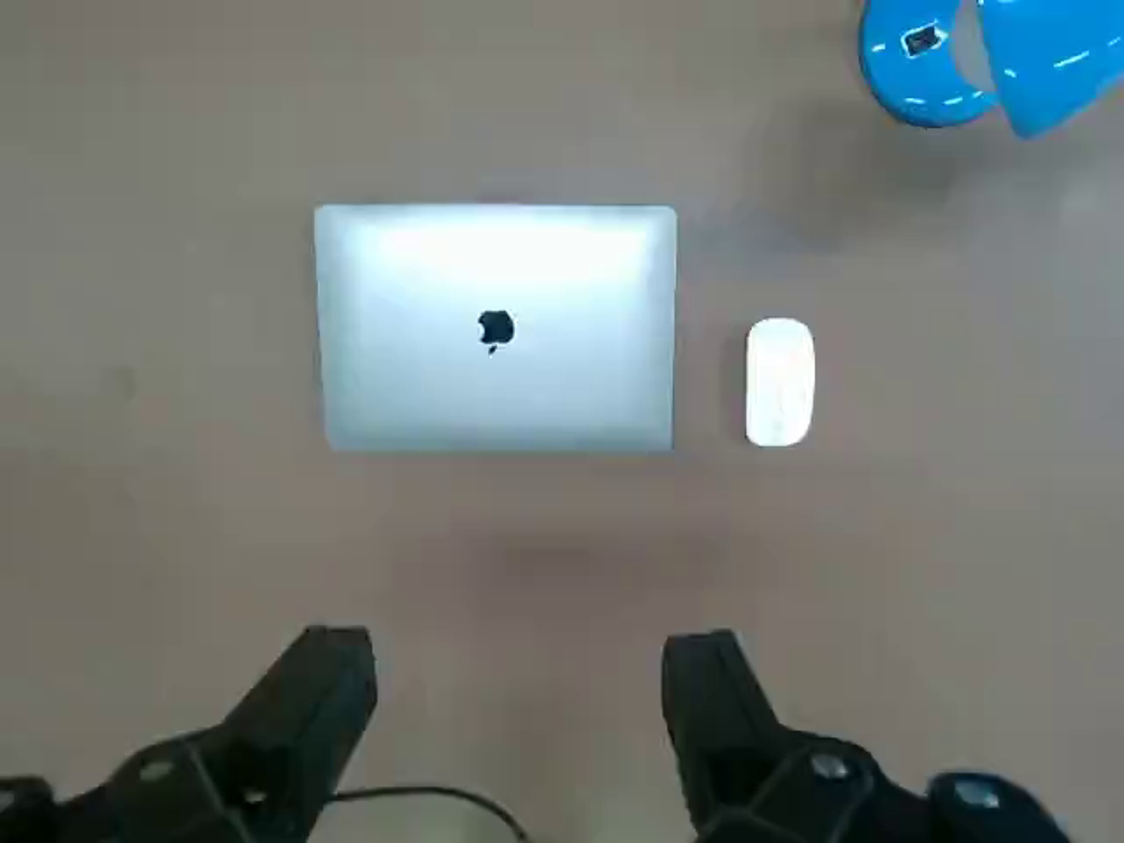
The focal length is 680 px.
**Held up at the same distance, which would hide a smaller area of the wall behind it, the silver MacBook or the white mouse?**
The white mouse

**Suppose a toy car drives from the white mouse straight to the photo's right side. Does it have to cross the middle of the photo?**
No

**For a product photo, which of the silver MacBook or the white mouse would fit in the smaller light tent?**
The white mouse

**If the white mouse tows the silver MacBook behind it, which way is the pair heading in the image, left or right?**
Right

